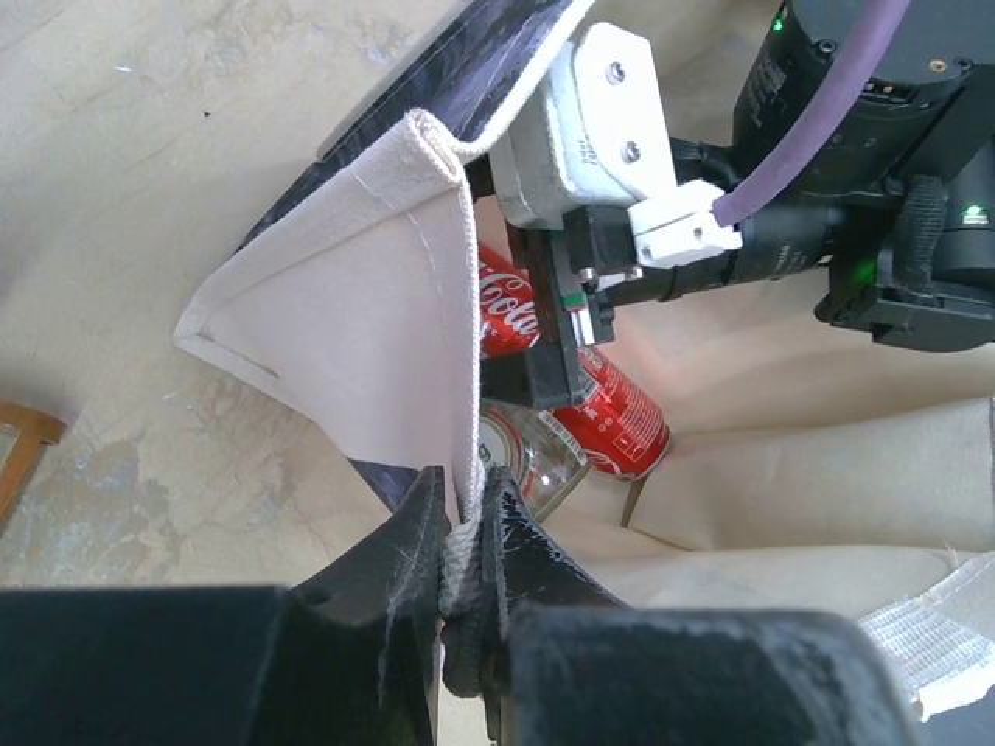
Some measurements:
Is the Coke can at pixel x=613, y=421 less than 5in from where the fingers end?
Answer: No
